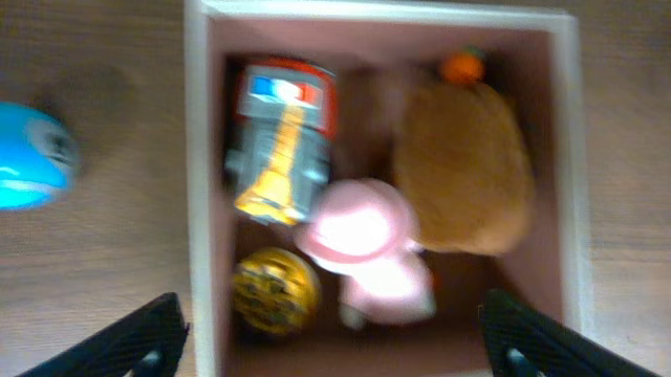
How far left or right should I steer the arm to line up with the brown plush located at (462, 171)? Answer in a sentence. Relative to the jaws, the side-to-side position of the brown plush located at (462, 171) is 7.0cm to the right.
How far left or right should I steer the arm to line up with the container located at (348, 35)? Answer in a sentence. Relative to the jaws, the side-to-side position of the container located at (348, 35) is 0.7cm to the right.
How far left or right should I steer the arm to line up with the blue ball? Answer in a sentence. Relative to the jaws, the side-to-side position of the blue ball is 16.5cm to the left.
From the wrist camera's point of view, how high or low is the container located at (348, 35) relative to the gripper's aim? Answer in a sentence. To line the gripper up with the container located at (348, 35) in its own frame, it must move 6.6cm up.
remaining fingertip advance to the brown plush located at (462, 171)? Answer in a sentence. To be level with the brown plush located at (462, 171), the gripper must still advance 10.3cm.
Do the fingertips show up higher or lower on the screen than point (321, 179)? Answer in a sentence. The fingertips are lower in the picture.
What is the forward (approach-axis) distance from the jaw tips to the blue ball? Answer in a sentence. The approach-axis offset between the TCP and the blue ball is 10.7cm.
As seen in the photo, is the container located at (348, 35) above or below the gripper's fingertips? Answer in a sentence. In the photo, the container located at (348, 35) is above the gripper's fingertips.
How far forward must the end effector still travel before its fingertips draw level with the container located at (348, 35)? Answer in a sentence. Along the gripper's pointing direction, the container located at (348, 35) lies ahead of the fingertips by 14.1cm.
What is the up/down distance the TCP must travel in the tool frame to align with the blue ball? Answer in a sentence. To bring the jaws onto the blue ball vertically in the wrist view, the gripper should travel 1.1cm up.
